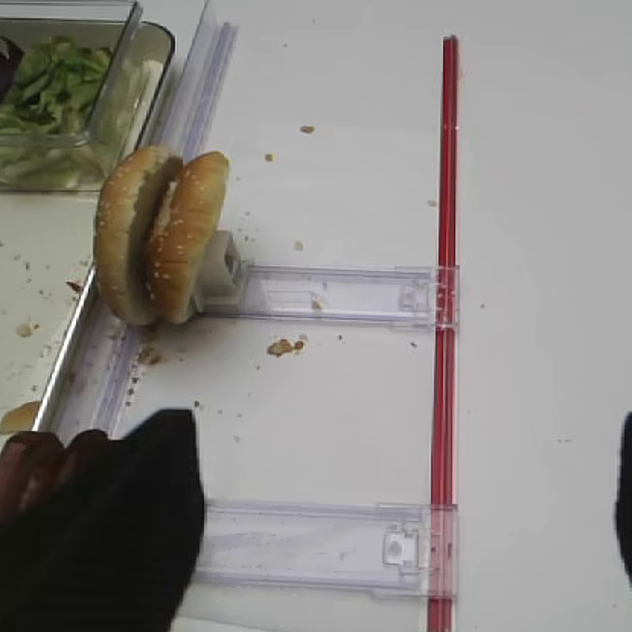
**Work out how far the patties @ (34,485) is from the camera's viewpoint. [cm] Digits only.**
28.2

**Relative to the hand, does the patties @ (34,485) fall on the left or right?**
left

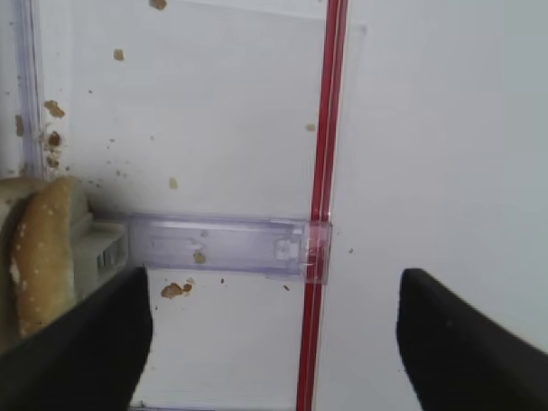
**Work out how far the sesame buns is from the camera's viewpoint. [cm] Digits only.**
18.1

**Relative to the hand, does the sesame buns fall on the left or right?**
left

